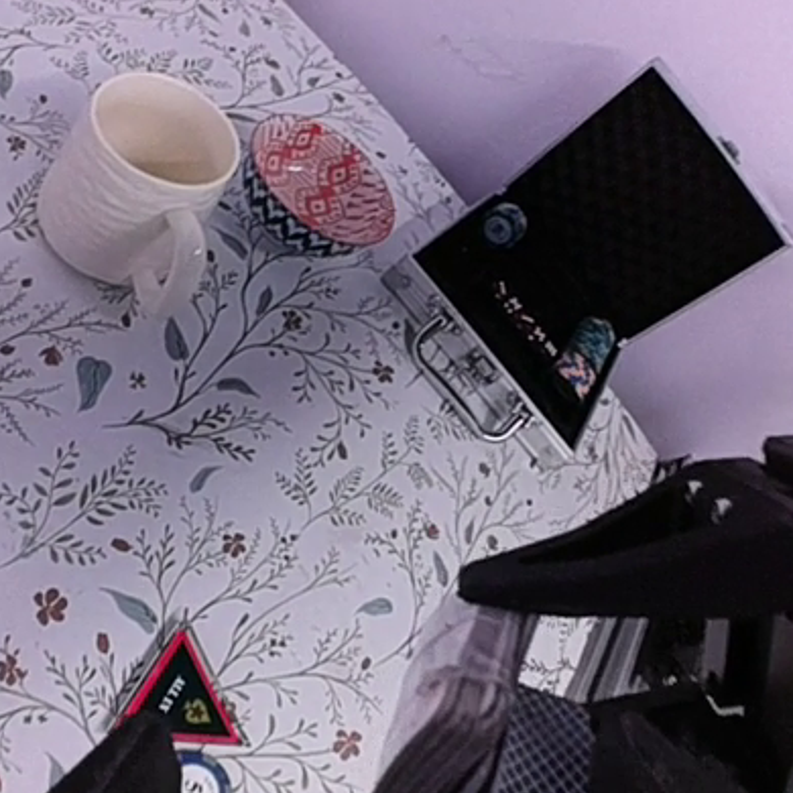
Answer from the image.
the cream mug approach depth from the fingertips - 27 cm
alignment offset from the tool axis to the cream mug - Left: 12 cm, up: 5 cm
